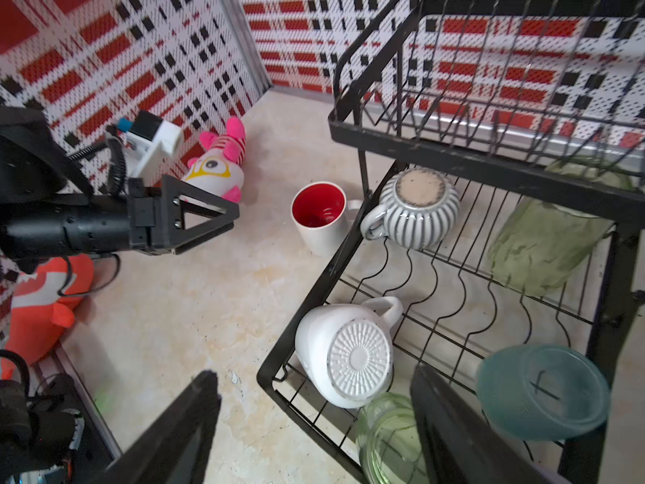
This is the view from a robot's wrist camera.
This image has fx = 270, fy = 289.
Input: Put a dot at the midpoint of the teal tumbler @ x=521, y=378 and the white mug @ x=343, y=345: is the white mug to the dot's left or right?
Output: left
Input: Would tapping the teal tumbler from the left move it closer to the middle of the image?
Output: no
